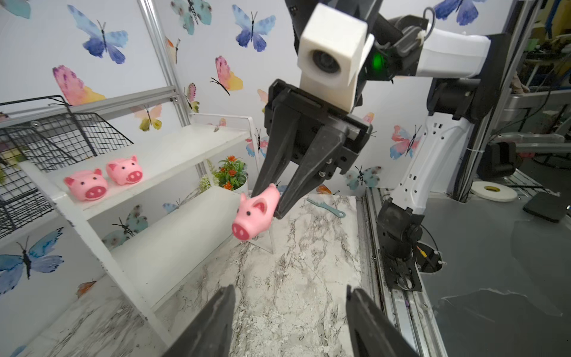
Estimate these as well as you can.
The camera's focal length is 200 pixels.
> How much should the claw move across and up or down to aim at the pink pig in mm? Count right and up as positive.
[-23, 9]
> Still short of the pink pig after the jaws advance 30 millimeters straight ahead?
yes
